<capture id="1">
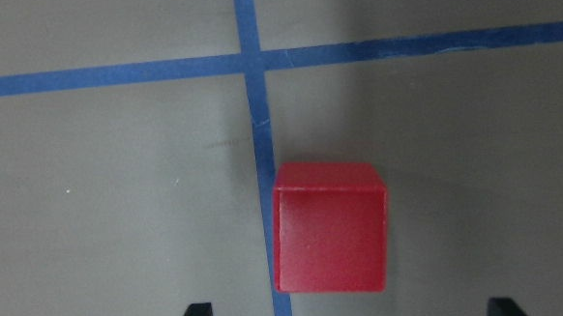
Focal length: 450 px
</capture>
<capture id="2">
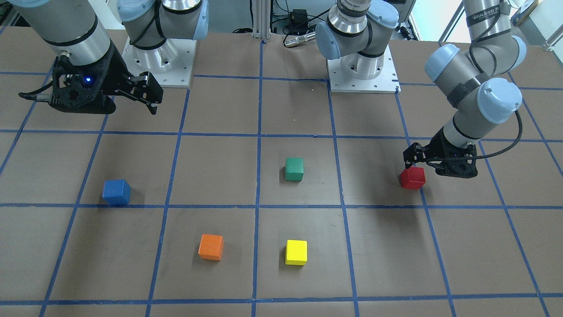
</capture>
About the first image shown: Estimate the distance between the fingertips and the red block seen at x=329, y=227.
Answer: Approx. 3.2 centimetres.
